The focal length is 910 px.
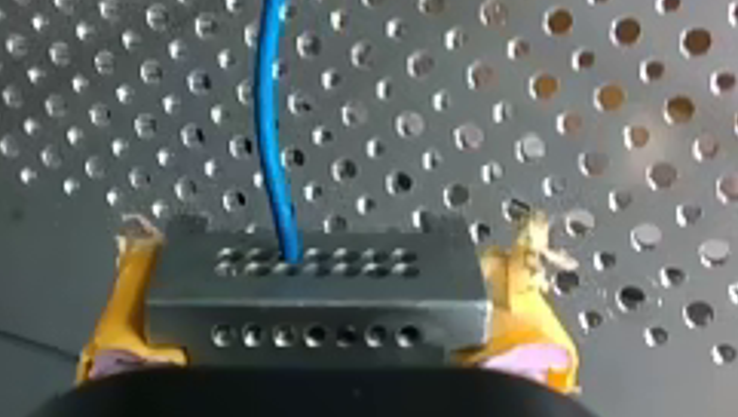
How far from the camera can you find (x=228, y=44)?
1.060ft

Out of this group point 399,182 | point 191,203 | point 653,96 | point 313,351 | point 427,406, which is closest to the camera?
point 427,406

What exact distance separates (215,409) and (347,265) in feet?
0.13

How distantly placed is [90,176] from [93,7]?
64 mm

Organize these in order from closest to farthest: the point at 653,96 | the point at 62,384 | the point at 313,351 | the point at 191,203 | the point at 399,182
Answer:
the point at 313,351 → the point at 653,96 → the point at 399,182 → the point at 191,203 → the point at 62,384

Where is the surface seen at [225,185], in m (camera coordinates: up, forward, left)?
(0.008, 0.332, 0.053)

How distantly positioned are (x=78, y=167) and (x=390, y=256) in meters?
0.26

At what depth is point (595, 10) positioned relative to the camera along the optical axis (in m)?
0.28

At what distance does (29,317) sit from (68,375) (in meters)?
0.03

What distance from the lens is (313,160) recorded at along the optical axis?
32.0 centimetres

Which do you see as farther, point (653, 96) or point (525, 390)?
point (653, 96)

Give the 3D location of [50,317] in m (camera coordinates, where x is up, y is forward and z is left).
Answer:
(-0.044, 0.366, 0.130)

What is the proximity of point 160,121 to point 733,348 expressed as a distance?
0.21m

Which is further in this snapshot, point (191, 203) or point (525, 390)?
point (191, 203)

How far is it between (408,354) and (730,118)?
19.7 centimetres

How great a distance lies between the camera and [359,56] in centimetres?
31.2

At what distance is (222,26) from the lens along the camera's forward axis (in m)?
0.32

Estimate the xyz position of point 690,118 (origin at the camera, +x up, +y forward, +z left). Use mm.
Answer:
(27, 283, -96)

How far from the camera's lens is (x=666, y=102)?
11.15 inches

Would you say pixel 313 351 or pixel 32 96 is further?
pixel 32 96

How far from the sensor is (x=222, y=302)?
113mm

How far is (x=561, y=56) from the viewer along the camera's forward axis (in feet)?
0.95

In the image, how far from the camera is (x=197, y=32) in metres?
0.33
